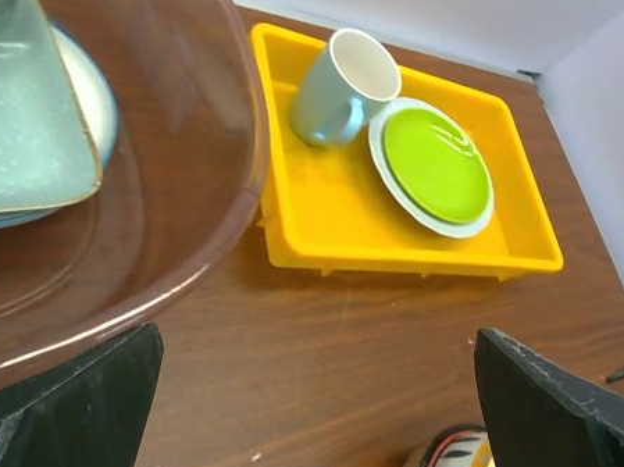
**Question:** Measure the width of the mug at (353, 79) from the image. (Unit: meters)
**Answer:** Around 0.074 m

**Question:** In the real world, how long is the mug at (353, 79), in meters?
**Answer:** Around 0.119 m

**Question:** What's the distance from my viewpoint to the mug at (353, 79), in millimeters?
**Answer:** Around 529 mm

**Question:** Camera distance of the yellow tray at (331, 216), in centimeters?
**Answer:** Around 55.0 cm

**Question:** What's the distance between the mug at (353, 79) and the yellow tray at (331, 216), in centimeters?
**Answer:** Around 13.5 cm

